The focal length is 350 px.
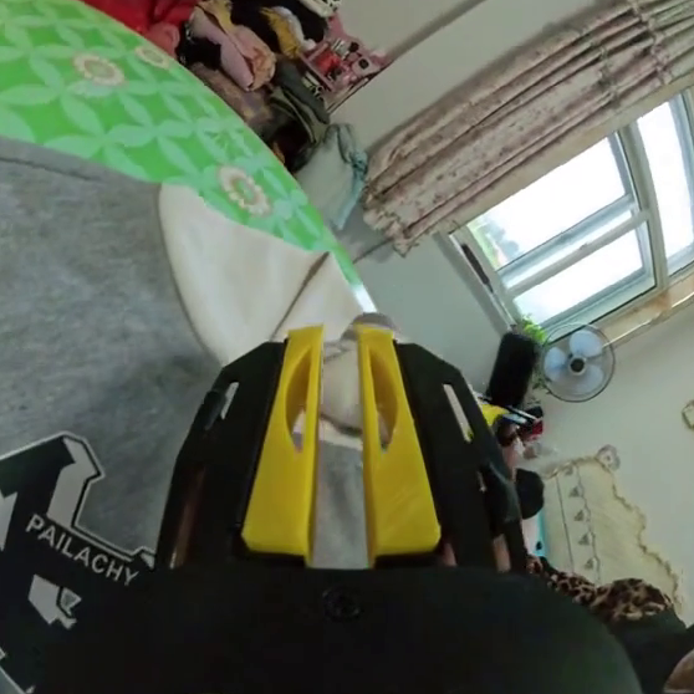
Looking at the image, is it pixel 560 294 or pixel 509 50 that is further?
pixel 560 294

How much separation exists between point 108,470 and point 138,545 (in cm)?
3.9

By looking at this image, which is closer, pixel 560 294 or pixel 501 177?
pixel 501 177

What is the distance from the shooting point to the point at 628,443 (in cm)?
243.4

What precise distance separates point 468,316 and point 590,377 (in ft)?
3.38

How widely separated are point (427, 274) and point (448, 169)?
0.85m

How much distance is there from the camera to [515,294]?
108.07 inches

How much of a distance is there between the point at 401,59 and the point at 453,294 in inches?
62.24

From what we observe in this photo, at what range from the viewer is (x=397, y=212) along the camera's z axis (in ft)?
6.07

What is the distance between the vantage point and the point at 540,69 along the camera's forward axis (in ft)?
4.01

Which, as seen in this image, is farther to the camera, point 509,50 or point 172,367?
point 509,50

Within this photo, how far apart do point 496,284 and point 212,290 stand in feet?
8.98

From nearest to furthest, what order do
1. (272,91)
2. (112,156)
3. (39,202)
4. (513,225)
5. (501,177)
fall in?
(39,202), (112,156), (272,91), (501,177), (513,225)

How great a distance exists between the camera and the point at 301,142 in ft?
4.50

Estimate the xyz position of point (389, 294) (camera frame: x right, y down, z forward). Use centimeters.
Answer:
(31.0, -37.7, 247.8)

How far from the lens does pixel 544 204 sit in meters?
2.34

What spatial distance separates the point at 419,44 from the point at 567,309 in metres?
2.66

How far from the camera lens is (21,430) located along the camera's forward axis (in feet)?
0.36

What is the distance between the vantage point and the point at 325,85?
1.51 m

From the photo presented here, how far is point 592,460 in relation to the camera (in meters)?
2.50

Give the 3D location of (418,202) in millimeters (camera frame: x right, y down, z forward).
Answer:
(404, -799, 1820)

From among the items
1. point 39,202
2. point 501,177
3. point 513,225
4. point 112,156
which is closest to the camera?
point 39,202

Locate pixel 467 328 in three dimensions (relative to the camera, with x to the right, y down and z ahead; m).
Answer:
(0.951, -0.138, 2.676)
